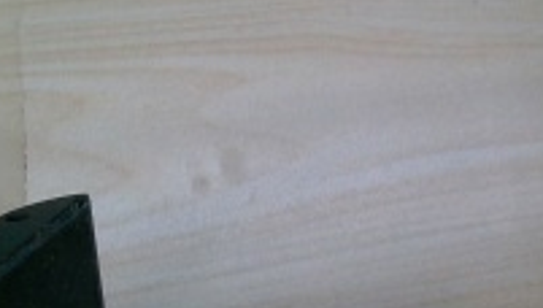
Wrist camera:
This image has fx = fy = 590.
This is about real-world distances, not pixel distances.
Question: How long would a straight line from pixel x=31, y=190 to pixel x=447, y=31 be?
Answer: A straight line from pixel x=31, y=190 to pixel x=447, y=31 would be 4.4 inches long.

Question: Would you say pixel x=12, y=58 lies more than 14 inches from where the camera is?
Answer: no

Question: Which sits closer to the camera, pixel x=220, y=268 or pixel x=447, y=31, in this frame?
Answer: Of pixel x=220, y=268 and pixel x=447, y=31, the camera is closer to pixel x=220, y=268.

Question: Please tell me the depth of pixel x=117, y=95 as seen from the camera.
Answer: From the lens, pixel x=117, y=95 is about 6.0 inches away.

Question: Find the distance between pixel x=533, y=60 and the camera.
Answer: The scene depth at pixel x=533, y=60 is 6.0 inches.

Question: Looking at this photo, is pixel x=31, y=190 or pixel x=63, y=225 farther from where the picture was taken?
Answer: Between pixel x=31, y=190 and pixel x=63, y=225, the object deeper in the scene is pixel x=31, y=190.

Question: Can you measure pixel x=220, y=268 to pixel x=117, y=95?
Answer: The real-world distance between pixel x=220, y=268 and pixel x=117, y=95 is approximately 2.0 inches.

